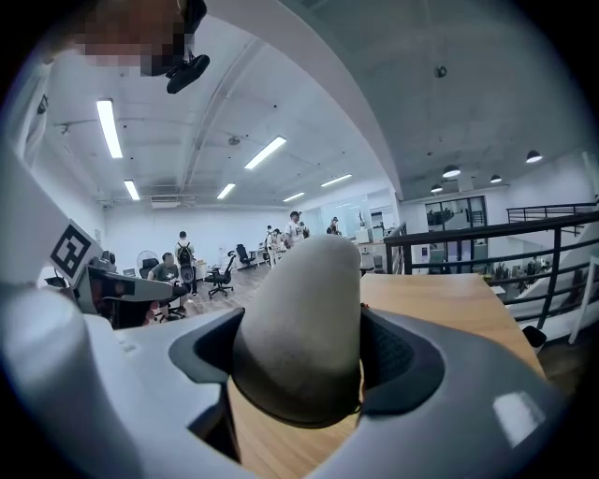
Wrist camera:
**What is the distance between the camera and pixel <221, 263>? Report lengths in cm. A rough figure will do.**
Pixel <221, 263> sits about 502 cm away.

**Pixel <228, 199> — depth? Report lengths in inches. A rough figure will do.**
Roughly 199 in.

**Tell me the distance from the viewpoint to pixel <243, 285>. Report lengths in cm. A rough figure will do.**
357 cm, roughly.

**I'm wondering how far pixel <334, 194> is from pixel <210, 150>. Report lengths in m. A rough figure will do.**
That's roughly 4.58 m.

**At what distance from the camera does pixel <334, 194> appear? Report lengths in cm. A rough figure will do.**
Its depth is about 556 cm.

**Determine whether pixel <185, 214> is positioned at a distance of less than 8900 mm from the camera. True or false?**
true

